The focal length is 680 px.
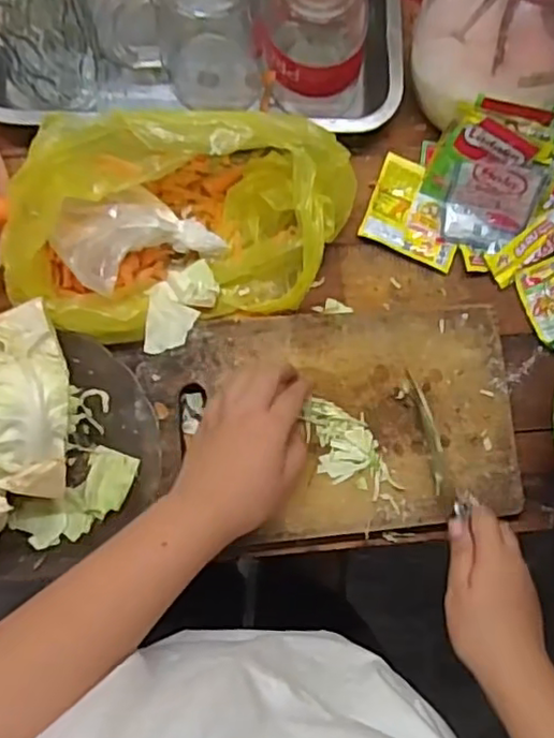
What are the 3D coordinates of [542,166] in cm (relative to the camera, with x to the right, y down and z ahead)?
(21.0, -15.8, 52.8)

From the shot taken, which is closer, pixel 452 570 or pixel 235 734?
pixel 235 734

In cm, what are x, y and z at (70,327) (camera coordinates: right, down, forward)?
(-15.4, -2.9, 54.2)

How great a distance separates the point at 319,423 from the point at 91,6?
0.38 metres

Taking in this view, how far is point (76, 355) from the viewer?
54.2 centimetres

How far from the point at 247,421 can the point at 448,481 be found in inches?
7.01

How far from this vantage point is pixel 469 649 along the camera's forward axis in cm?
42.0

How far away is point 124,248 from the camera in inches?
21.62

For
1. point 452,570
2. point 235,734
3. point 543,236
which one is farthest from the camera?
point 543,236

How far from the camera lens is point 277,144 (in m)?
0.50

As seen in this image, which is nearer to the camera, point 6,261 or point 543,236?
point 6,261

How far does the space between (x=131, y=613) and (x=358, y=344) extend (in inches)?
10.96

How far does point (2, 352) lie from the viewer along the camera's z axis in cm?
51.7

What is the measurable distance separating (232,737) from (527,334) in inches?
16.49

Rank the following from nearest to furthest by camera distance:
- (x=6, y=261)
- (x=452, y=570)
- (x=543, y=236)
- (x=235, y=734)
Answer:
(x=235, y=734) < (x=452, y=570) < (x=6, y=261) < (x=543, y=236)

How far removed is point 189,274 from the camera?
1.850 ft

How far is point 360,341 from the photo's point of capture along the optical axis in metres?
0.56

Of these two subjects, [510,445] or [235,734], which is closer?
[235,734]

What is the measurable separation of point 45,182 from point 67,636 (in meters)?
0.31

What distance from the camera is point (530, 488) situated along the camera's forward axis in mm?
553

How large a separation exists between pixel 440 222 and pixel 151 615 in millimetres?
390

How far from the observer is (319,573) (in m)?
1.24

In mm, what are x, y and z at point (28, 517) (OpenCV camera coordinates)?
(-183, 113, 522)
